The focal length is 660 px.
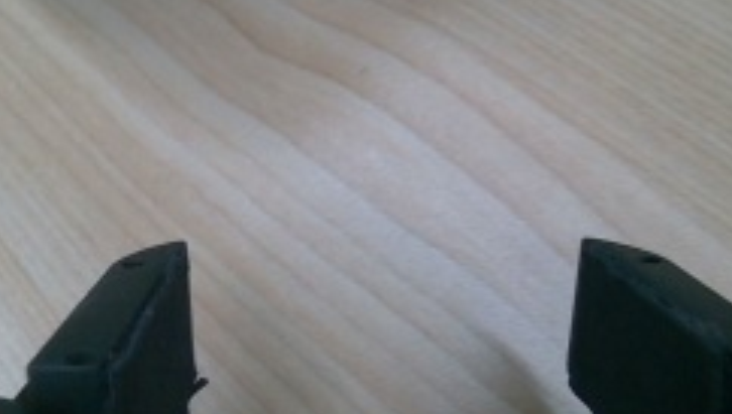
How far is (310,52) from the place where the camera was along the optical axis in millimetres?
152

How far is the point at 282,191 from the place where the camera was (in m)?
0.134

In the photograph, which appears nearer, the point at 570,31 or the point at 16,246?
the point at 16,246

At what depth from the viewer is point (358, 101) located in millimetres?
145

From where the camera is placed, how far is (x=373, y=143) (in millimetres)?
140

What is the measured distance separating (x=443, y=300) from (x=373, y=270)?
14 mm

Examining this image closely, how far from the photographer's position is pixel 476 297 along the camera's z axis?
0.124 meters

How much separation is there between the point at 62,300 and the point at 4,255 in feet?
0.054

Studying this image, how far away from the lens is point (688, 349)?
0.070 m

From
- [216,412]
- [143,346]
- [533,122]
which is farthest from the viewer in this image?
[533,122]

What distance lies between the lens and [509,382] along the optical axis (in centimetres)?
11.6

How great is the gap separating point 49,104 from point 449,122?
88mm

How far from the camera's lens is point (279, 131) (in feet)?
0.462

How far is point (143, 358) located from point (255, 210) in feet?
0.208

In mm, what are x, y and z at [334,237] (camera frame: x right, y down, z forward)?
(-6, 6, 129)

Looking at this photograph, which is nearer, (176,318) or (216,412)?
(176,318)

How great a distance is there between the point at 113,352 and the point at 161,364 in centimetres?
1.3

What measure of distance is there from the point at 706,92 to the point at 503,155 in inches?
1.90

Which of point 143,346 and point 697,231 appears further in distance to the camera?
point 697,231

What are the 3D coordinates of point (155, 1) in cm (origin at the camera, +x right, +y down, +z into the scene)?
(-5.1, -5.0, 15.9)

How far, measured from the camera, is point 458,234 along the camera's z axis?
13.0 cm

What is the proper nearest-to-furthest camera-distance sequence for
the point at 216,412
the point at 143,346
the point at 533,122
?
the point at 143,346 → the point at 216,412 → the point at 533,122

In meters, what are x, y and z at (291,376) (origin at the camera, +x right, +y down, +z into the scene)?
(-0.013, 0.030, 0.115)
